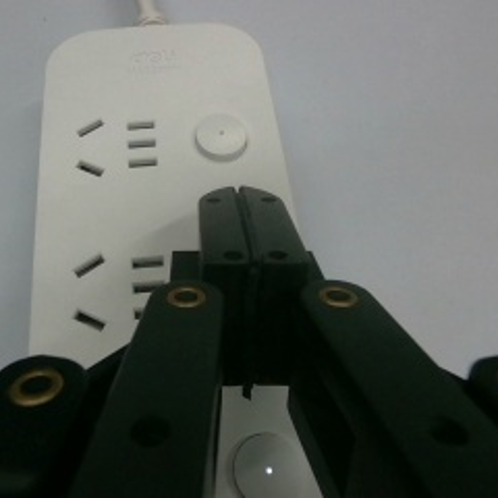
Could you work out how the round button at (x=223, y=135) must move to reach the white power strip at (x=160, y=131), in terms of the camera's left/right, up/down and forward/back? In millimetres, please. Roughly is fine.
18 millimeters to the left / 2 millimeters up / 3 millimeters forward
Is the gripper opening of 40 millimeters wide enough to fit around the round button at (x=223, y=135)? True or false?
True
